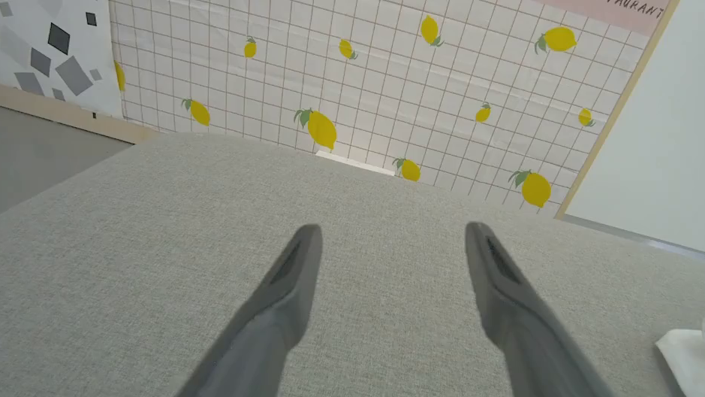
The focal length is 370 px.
[INFO] the spot at pixel (608,192) z-depth: 1059 millimeters
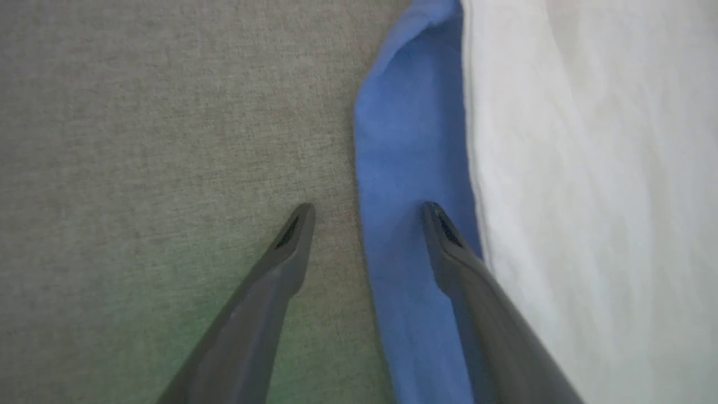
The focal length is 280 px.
[INFO] the spot at pixel (60,152) z-depth: 86 millimeters
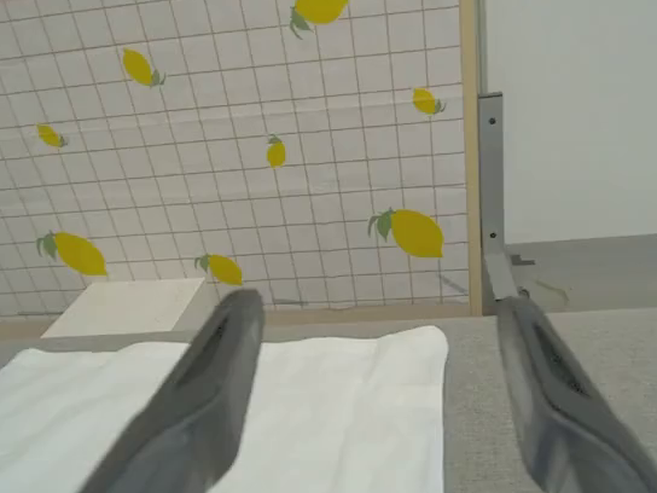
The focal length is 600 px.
[INFO] the spot at pixel (116,294) z-depth: 1035 millimeters
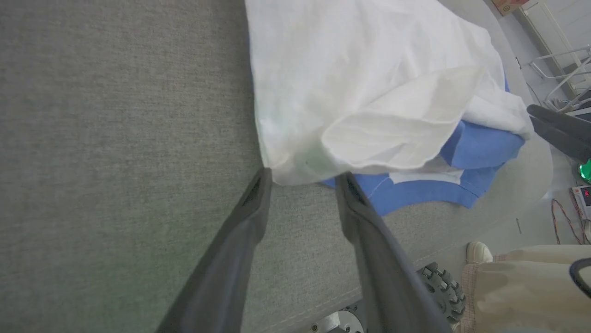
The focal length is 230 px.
[INFO] the spot at pixel (173,13) z-depth: 119 millimeters
